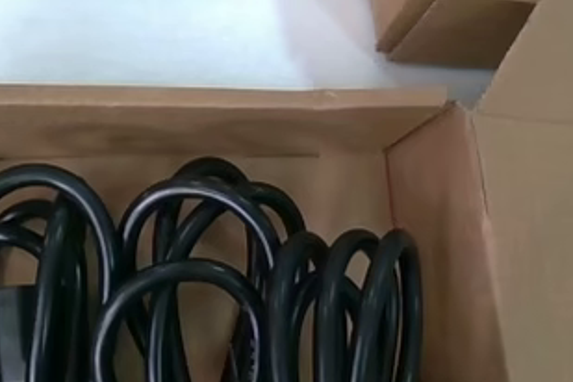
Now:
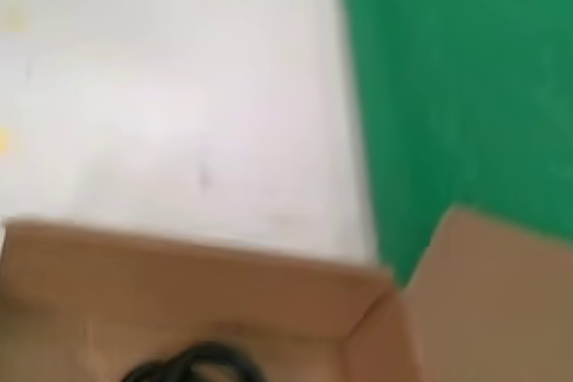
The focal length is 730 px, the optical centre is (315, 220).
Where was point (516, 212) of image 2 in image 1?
out of view
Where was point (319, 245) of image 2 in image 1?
out of view
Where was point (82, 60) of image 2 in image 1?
out of view
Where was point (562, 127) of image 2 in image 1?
out of view
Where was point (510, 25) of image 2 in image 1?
out of view
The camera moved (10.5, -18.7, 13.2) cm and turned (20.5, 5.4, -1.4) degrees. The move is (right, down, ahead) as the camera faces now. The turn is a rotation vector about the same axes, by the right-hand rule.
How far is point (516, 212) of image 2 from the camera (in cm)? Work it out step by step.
Match in image 1: out of view, so can't triangulate
Estimated depth ≈ 47.1 cm
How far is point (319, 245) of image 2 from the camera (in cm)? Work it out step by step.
Match in image 1: out of view, so can't triangulate
Estimated depth ≈ 40.3 cm
